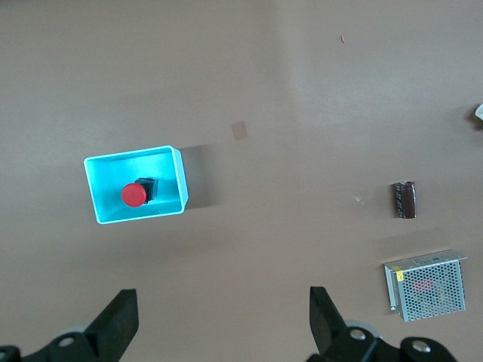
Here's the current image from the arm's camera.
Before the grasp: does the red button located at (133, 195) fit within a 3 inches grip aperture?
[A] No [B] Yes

B

